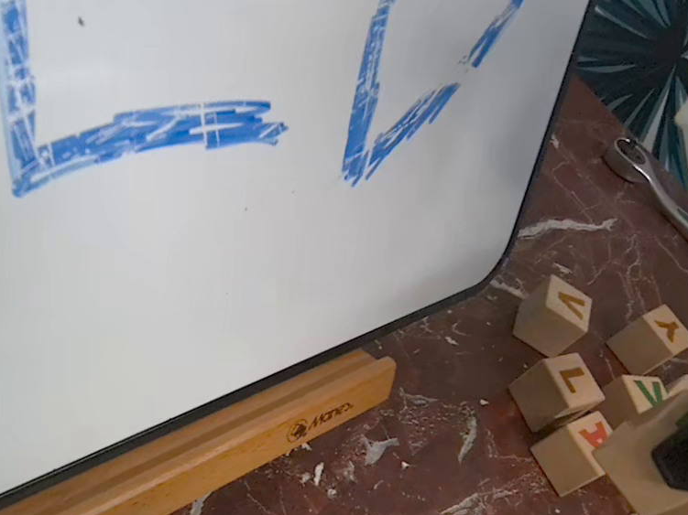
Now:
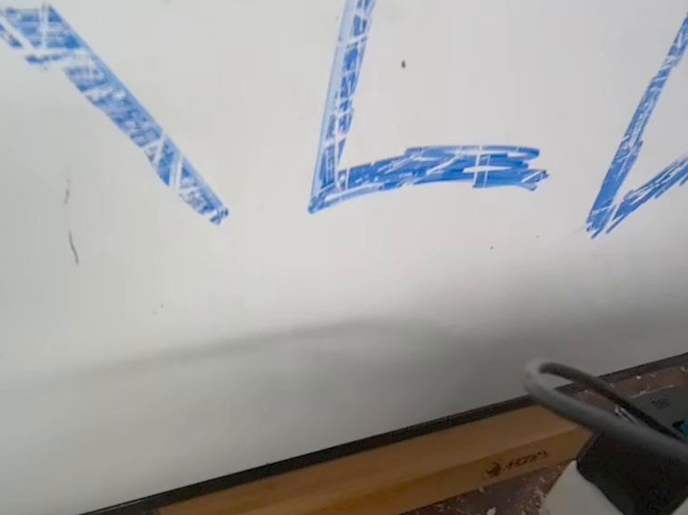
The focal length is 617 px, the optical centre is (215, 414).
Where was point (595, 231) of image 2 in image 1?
[353, 179]
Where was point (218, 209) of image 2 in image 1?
out of view
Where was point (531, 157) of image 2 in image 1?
[263, 110]
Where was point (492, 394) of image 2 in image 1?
[289, 355]
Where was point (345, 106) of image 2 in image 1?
[22, 74]
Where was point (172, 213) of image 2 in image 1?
out of view
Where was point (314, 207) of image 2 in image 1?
[20, 189]
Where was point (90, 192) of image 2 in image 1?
out of view
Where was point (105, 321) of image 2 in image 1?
out of view
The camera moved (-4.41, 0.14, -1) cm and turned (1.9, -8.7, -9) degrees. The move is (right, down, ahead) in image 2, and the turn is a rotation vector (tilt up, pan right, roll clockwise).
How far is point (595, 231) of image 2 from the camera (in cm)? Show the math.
Same point in image 1: (353, 179)
Lens distortion: small, but non-square pixels can throw off triangulation
Depth by eye ≈ 22.6 cm
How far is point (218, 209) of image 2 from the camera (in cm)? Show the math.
Same point in image 1: out of view, so can't triangulate
Depth by eye ≈ 16.0 cm
